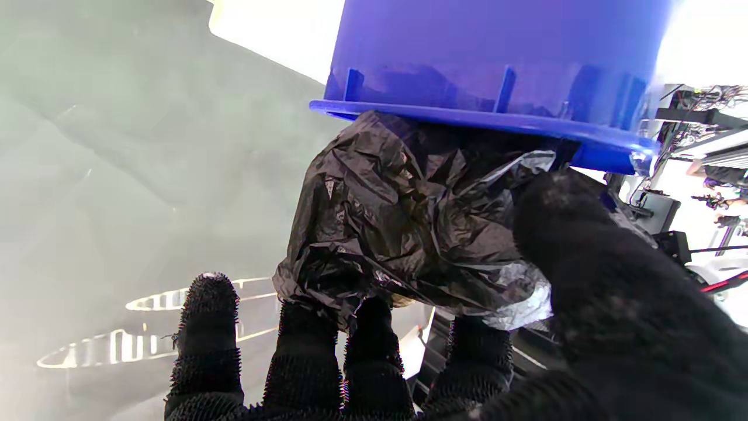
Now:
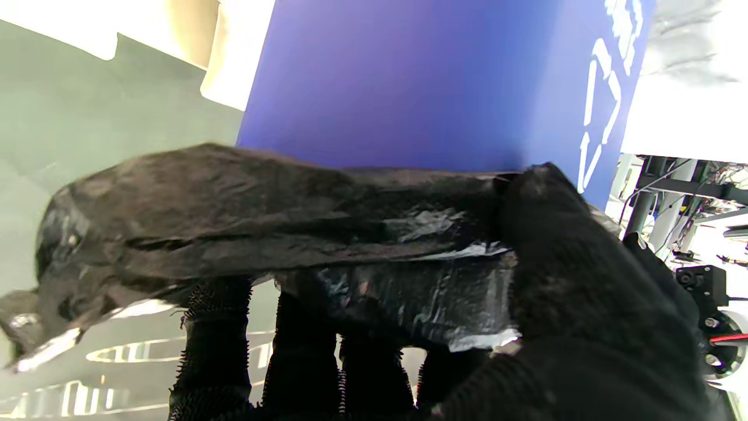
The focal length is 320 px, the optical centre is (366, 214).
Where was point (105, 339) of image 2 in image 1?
[142, 288]
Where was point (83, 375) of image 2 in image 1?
[126, 324]
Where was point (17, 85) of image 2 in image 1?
[25, 18]
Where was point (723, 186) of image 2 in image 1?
[707, 112]
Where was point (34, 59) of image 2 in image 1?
out of view
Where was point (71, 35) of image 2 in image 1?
out of view
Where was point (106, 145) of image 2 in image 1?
[122, 86]
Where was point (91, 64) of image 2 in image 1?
out of view
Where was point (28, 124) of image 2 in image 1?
[42, 62]
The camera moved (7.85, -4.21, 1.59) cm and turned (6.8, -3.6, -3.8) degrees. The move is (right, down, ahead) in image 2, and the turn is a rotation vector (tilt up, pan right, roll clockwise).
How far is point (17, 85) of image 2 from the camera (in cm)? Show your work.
Same point in image 1: (25, 18)
Lens distortion: too large to triangulate
Depth by eye ≈ 37.2 cm
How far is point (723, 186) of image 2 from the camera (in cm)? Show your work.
Same point in image 1: (707, 112)
Lens distortion: too large to triangulate
Depth by eye ≈ 76.4 cm
